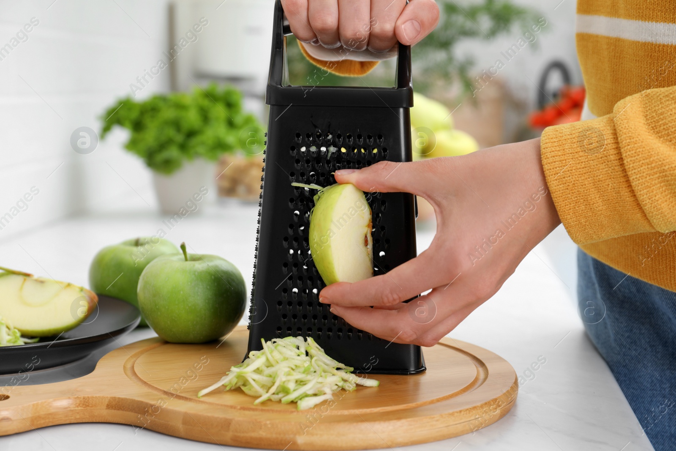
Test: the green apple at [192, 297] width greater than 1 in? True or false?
True.
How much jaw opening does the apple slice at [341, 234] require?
About 1.6 in.
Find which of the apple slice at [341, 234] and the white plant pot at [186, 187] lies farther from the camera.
The white plant pot.
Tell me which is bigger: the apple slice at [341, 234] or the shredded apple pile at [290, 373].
The shredded apple pile.
